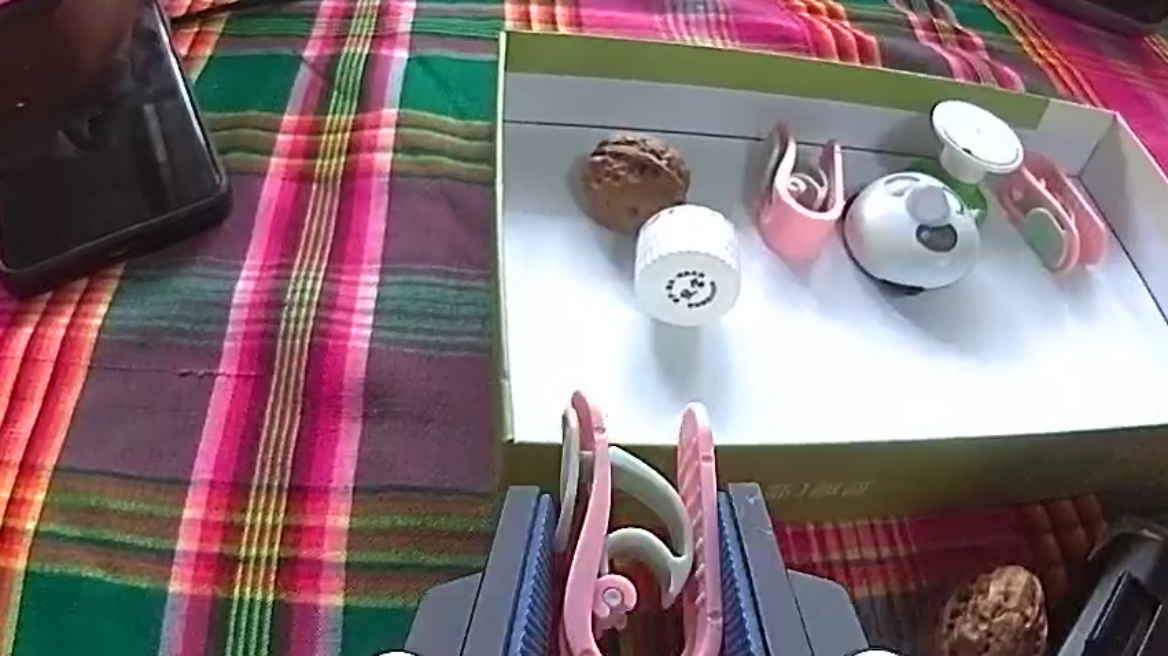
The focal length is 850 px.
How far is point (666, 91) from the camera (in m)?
0.266
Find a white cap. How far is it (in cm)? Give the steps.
Pixel: (685, 279)
Opposite edges: (686, 203), (686, 327)
Apparent size = 327 - 203 = 124 px
Physical size ≈ 3.2 cm
Distance = focal length * physical size / apparent size = 850 * 3.2 / 124 = 21.9 cm
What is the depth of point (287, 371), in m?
0.193
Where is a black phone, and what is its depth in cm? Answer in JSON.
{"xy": [98, 122], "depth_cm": 22.6}
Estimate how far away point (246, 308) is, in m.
0.204
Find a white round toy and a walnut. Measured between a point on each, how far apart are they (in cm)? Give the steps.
White round toy: at (909, 231), depth ≈ 24.2 cm
Walnut: at (633, 183), depth ≈ 22.9 cm
Offset across the image ≈ 8.3 cm
Depth offset = 24.2 - 22.9 = 1.3 cm
Distance = sqrt(offset across the image^2 + depth offset^2) = sqrt(8.3^2 + 1.3^2) = 8.4 cm
